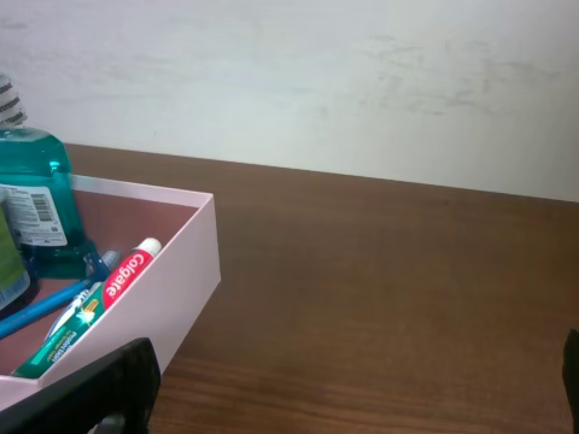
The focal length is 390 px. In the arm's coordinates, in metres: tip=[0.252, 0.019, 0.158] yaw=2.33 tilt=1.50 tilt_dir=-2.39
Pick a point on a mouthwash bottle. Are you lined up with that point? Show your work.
Mouthwash bottle: at (15, 156)
Going straight down, the gripper lands: below the image
Gap right in the image ≈ -0.245 m
Gap up in the image ≈ 0.208 m
Image right, in the arm's axes = (cos(yaw), sin(yaw)) = (cos(2.33), sin(2.33)) = (-0.688, 0.725)
Image up, in the arm's axes = (-sin(yaw), cos(yaw)) = (-0.725, -0.688)
Move = gap right · image right + gap up · image up = -0.245 · (-0.688, 0.725) + 0.208 · (-0.725, -0.688) = (0.018, -0.321) m
New position = tip + move = (0.252, 0.019) + (0.018, -0.321) = (0.270, -0.302) m
Length of the move = √(0.018² + (-0.321)²) = 0.322 m
Lined up (within 0.02 m)? 0.322 ≥ 0.02, so no
